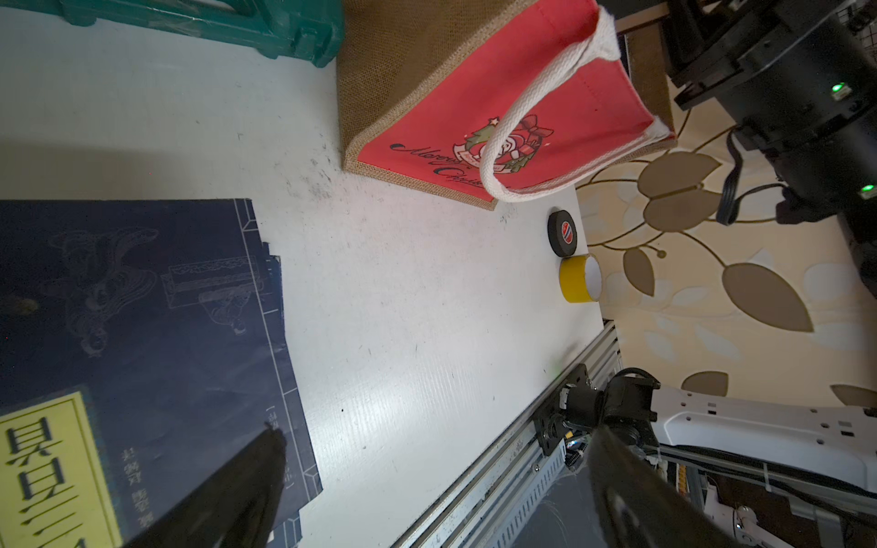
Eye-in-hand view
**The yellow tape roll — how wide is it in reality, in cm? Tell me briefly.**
Edge to edge, the yellow tape roll spans 8.7 centimeters.

